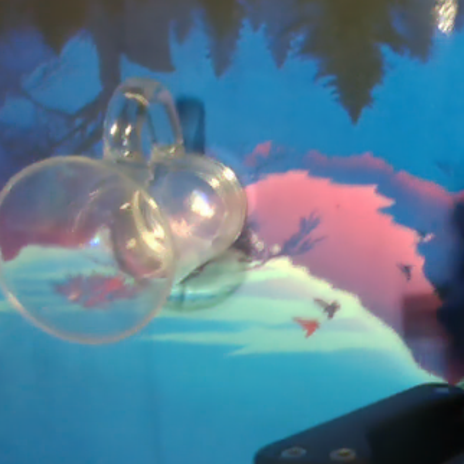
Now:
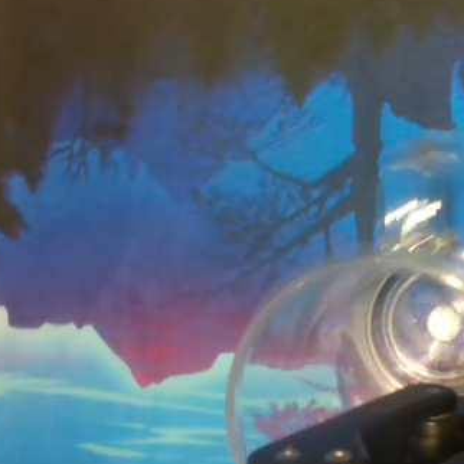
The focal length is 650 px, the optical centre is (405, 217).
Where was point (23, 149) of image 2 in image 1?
out of view
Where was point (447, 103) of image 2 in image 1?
[168, 53]
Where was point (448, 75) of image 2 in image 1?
[167, 33]
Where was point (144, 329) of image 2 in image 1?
out of view
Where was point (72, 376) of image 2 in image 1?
out of view
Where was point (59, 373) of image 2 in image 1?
out of view
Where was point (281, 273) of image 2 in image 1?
hidden
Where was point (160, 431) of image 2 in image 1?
out of view
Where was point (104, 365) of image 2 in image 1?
out of view
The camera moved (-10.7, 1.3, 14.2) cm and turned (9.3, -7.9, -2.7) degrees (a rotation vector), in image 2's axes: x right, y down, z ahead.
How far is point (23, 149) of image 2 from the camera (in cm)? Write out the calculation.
Same point in image 1: out of view, so can't triangulate
Depth by eye ≈ 35.3 cm
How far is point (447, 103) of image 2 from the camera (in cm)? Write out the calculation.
Same point in image 1: (168, 53)
Lens distortion: small
Without the rotation = (168, 53) rotated by (-9.3, 7.9, 2.7) degrees = (275, 158)
Shift in x = 275 − 447 = -172 px
Pixels from centre = 275 − 405 = -130 px
Depth = (focal length × move right − pixels from centre × move ahead) ÷ shift = (650 × (-10.7) − (-130) × 14.2) ÷ (-172) = (-6955 − (-1846)) ÷ (-172) = -5109 ÷ (-172) = 29.7 cm
